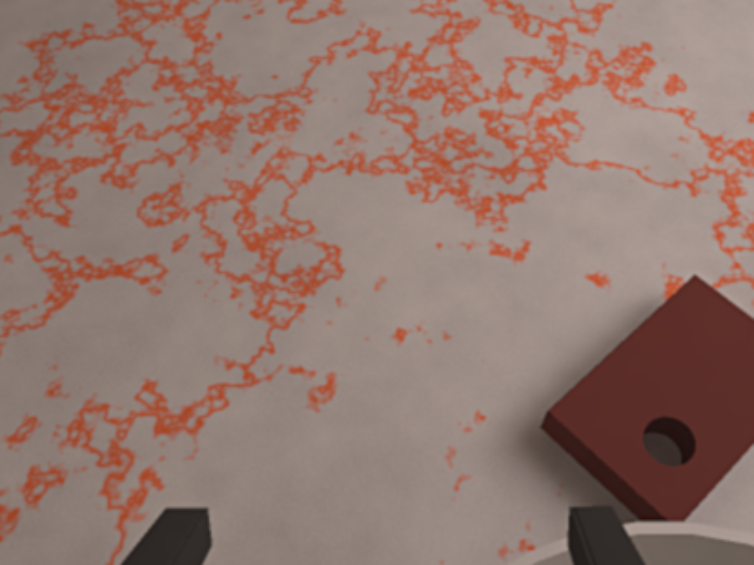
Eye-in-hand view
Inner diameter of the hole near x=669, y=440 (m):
0.017
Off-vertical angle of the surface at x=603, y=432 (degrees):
90
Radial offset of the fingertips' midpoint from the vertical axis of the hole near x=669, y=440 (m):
0.099
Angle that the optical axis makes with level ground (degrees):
56
